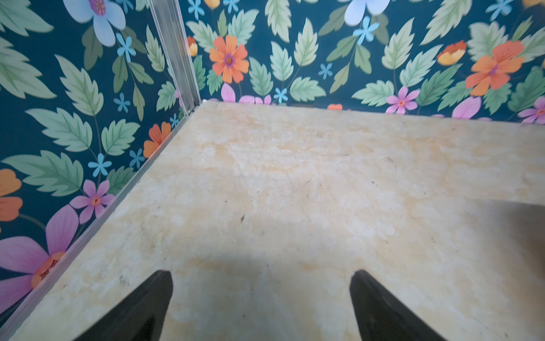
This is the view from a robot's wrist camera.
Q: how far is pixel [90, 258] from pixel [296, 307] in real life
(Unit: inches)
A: 8.9 in.
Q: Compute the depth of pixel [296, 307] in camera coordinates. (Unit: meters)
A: 0.173 m.
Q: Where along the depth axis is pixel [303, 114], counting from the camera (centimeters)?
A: 40.7 cm.
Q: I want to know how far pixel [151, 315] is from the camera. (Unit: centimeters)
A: 6.4 cm.
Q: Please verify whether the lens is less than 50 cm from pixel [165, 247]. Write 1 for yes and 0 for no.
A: 1
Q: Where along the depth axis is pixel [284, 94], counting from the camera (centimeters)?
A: 43.5 cm.
